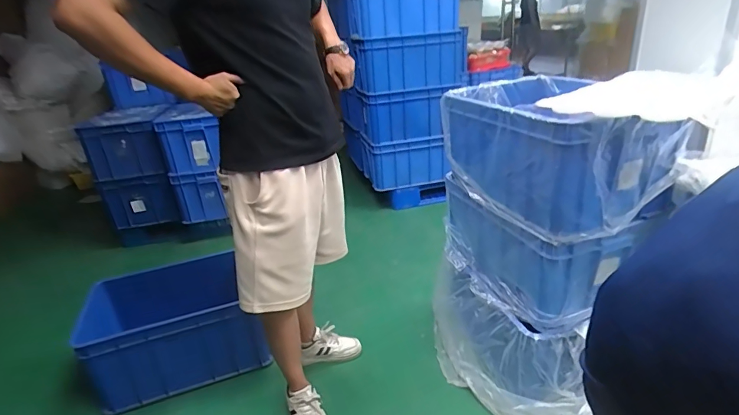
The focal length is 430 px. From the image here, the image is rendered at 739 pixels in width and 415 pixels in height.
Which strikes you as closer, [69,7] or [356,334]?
[69,7]

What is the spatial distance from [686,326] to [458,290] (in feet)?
4.027

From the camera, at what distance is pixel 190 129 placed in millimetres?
2583

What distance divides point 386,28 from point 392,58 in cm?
18.3

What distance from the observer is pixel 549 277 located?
1.183 m

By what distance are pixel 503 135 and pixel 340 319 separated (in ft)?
3.896

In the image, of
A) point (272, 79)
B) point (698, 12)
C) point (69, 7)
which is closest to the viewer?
point (69, 7)

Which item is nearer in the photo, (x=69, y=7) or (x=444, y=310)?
(x=69, y=7)

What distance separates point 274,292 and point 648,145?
3.367ft

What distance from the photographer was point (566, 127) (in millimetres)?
998

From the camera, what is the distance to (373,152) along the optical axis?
2.819 metres

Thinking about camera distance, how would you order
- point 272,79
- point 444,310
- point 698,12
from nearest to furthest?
point 272,79, point 698,12, point 444,310

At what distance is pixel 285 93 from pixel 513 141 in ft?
2.018

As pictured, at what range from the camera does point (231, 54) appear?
0.930 metres

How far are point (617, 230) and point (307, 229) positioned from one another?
2.664ft

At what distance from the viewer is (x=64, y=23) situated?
815 millimetres

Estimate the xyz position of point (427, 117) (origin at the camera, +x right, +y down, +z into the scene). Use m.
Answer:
(0.390, -0.609, 2.878)

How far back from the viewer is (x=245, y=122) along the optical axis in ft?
3.334

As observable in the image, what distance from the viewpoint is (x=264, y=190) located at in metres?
1.061

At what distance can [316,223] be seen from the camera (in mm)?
1175

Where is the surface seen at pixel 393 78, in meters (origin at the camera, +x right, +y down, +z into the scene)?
(0.163, -0.860, 2.836)

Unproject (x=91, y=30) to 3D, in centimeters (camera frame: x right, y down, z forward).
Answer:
(-54.6, -34.9, 83.6)

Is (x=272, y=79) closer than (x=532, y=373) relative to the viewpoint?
Yes
